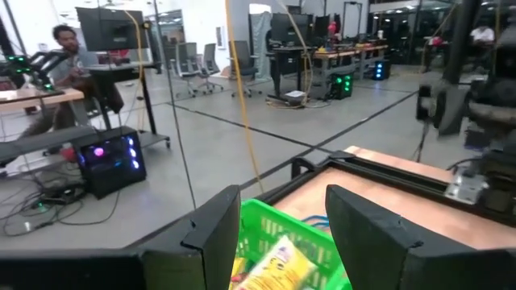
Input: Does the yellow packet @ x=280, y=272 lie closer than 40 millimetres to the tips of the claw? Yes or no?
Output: no
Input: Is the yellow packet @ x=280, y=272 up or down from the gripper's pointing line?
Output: down
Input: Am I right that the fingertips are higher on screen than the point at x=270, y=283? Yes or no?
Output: yes
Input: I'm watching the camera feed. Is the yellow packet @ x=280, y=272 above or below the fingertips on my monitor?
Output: below
